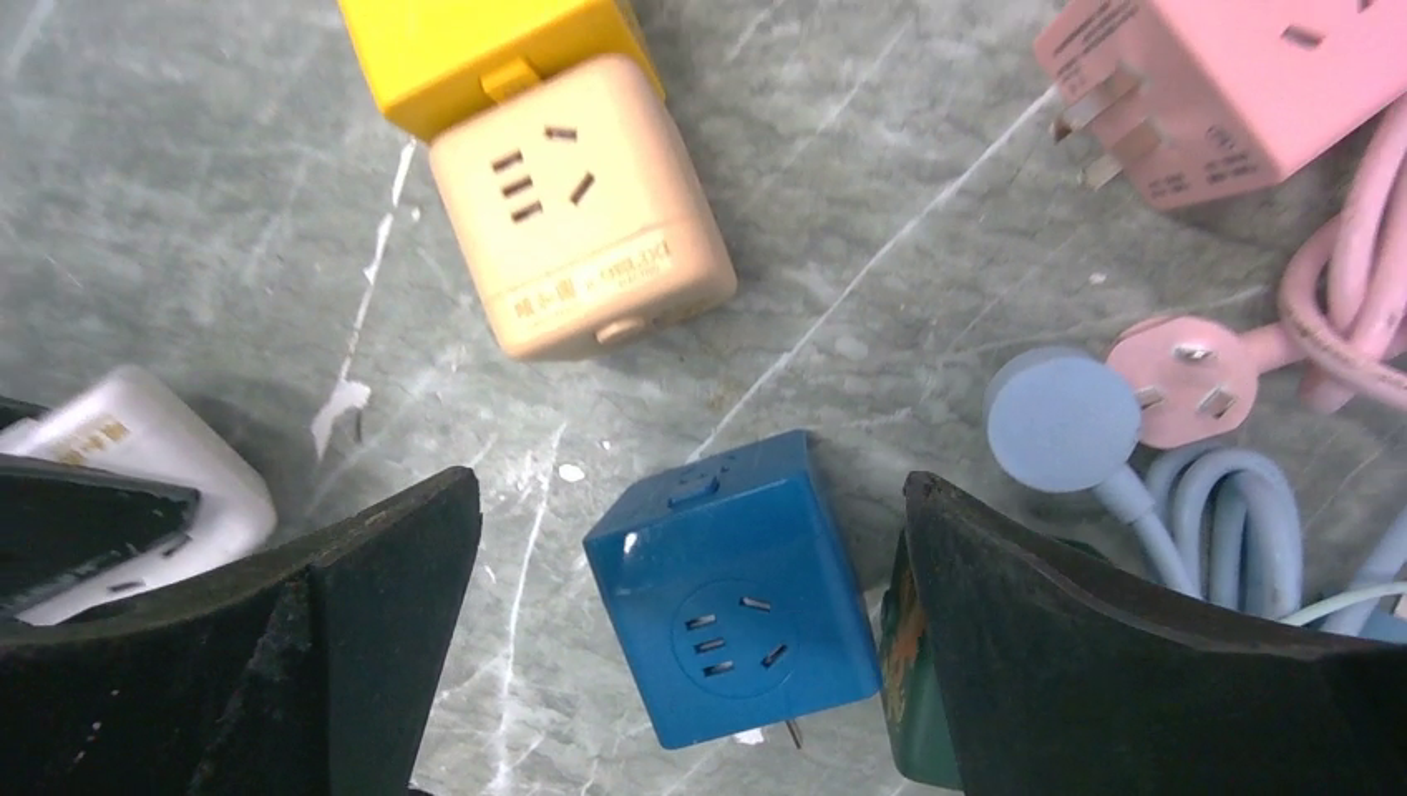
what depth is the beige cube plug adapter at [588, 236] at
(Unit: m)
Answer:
~0.163m.
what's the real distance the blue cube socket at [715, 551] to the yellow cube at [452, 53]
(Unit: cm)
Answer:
~12.7cm.
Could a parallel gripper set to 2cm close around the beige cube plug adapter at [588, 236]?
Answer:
Nope.
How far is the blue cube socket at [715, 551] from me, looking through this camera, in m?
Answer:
~0.171m.
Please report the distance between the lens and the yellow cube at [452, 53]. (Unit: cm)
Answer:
~15.6cm.
